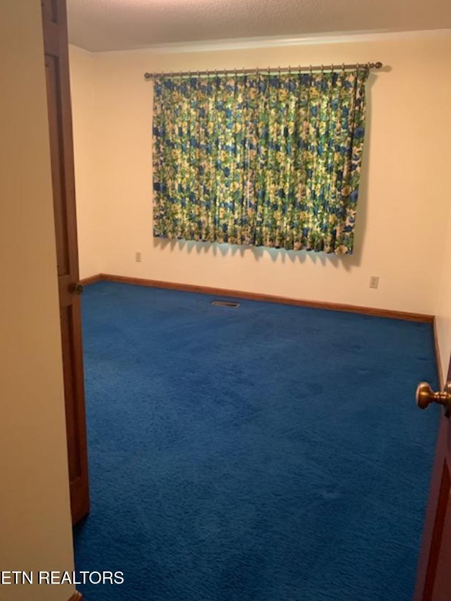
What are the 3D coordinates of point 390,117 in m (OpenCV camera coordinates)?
(1.44, -1.60, 4.11)

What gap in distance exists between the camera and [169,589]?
155cm

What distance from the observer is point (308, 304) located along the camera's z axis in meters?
4.74

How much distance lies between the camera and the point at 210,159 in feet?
15.5

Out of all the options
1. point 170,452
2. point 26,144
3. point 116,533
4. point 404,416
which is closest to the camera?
point 26,144

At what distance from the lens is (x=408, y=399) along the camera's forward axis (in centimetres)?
290

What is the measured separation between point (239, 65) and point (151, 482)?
389 cm

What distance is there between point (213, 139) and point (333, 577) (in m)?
4.01

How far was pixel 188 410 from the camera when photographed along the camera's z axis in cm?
268

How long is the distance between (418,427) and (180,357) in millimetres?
1638

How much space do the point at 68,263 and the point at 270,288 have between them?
134 inches

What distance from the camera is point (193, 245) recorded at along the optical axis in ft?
16.7

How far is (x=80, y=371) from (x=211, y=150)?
3.46 m

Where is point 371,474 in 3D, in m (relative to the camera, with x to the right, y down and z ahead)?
(0.67, 0.80, 2.18)

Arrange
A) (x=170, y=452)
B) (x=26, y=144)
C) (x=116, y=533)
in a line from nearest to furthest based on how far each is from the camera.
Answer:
(x=26, y=144), (x=116, y=533), (x=170, y=452)

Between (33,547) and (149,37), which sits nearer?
(33,547)

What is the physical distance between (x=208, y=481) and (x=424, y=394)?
1.31 meters

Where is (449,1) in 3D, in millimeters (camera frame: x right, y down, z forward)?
(1505, -2006, 3142)

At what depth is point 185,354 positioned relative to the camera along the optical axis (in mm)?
3475

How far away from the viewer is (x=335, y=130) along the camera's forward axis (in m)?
4.23

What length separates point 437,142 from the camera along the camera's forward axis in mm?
4013

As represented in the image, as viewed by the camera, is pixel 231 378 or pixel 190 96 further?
pixel 190 96
